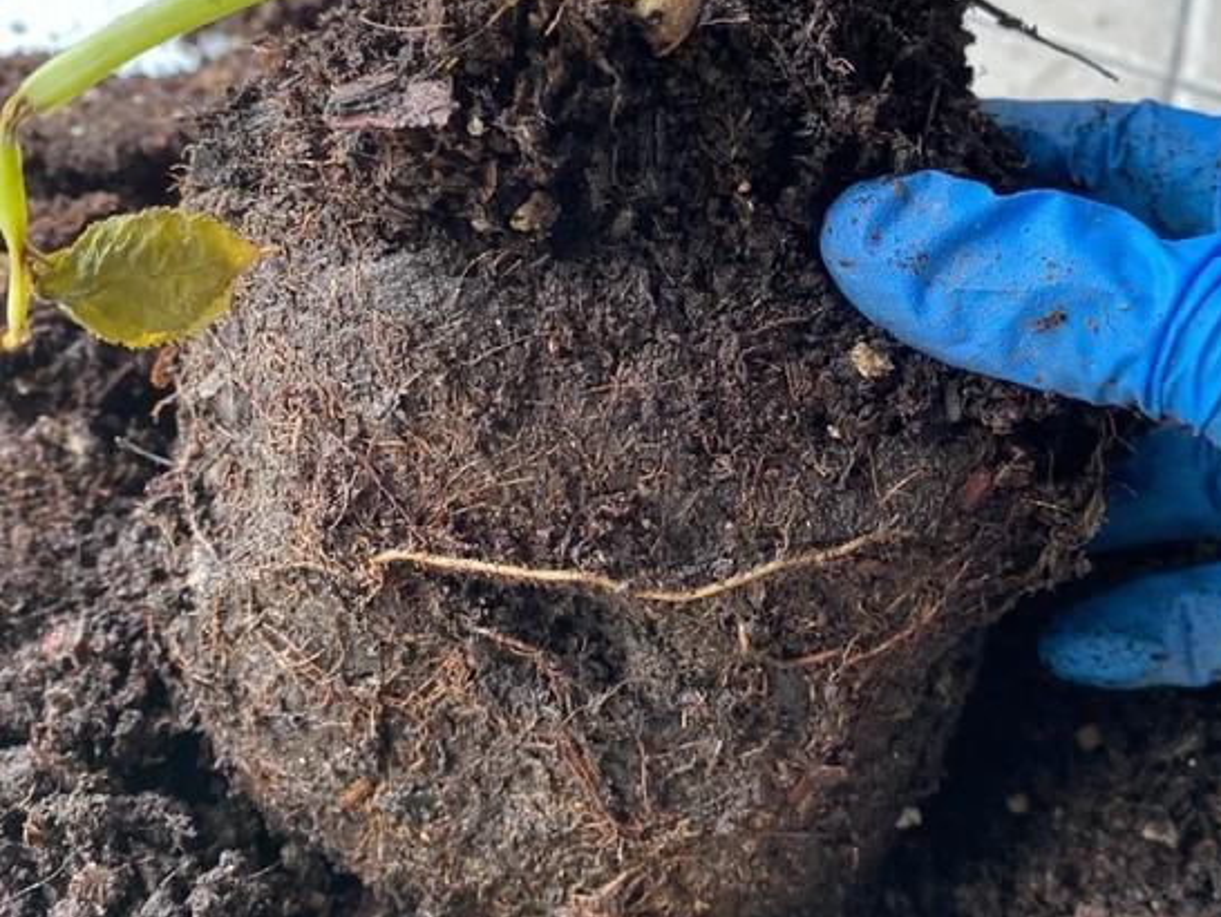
> What is the longest measurement of the exposed root at (x=622, y=587)? No need to be exact. Use a full sentence.
A ruler laid along the exposed root at (x=622, y=587) would read about 79 millimeters.
> Tell me the width of the exposed root at (x=622, y=587) in the real world. No need to be exact. Use a full sentence.
Side to side, the width of the exposed root at (x=622, y=587) is about 2 millimeters.
> What's the depth of the exposed root at (x=622, y=587) in this frame? No need to be exact. Use a full sentence.
The camera is separated from the exposed root at (x=622, y=587) by 333 millimeters.
